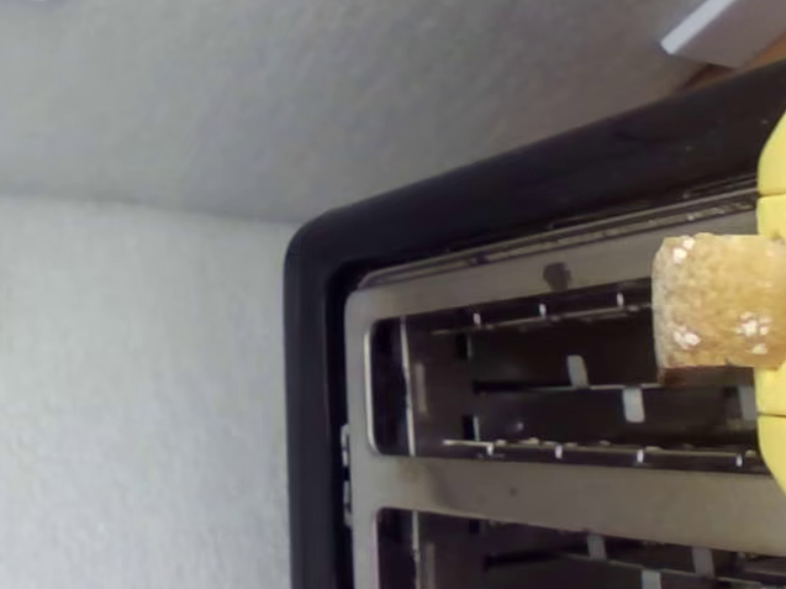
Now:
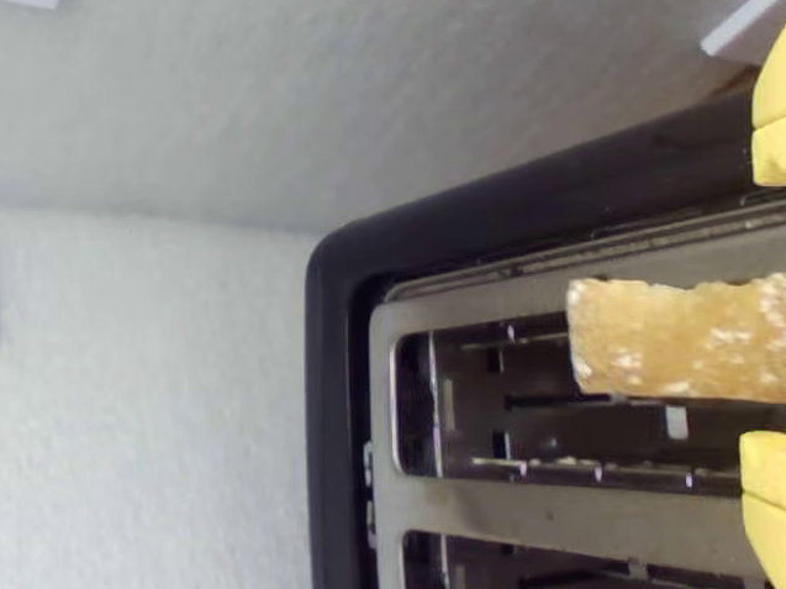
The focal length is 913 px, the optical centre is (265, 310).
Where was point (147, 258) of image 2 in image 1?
[130, 246]
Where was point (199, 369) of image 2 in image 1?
[181, 353]
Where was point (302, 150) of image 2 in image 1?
[281, 141]
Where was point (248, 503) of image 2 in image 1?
[229, 481]
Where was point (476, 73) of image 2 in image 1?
[448, 69]
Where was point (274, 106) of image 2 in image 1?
[254, 99]
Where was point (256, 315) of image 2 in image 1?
[235, 302]
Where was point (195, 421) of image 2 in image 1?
[178, 403]
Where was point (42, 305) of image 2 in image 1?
[29, 290]
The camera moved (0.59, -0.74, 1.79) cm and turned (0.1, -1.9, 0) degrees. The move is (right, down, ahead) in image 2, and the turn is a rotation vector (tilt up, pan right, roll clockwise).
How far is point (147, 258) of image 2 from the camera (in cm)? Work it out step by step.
Match in image 1: (130, 246)
Lens distortion: small
Without the rotation = (130, 246) rotated by (-0.1, 1.9, 0) degrees = (161, 248)
Disparity in x = 161 - 147 = 14 px
Pixels from centre = 161 - 265 = -104 px
Depth = (focal length * move right - pixels from centre * move ahead) / disparity = (913 * 0.59 - (-104) * 1.79) / 14 = (538.67 - (-186.16)) / 14 = 724.83 / 14 = 51.8 cm
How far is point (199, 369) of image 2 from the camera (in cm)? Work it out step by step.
Match in image 1: (181, 353)
Lens distortion: small
Without the rotation = (181, 353) rotated by (-0.1, 1.9, 0) degrees = (211, 354)
Disparity in y = 354 - 369 = -15 px
Pixels from centre = 354 - 310 = 44 px
Depth = (focal length * move down - pixels from centre * move ahead) / disparity = (913 * (-0.74) - 44 * 1.79) / (-15) = (-675.62 - 78.76) / (-15) = -754.38 / (-15) = 50.3 cm
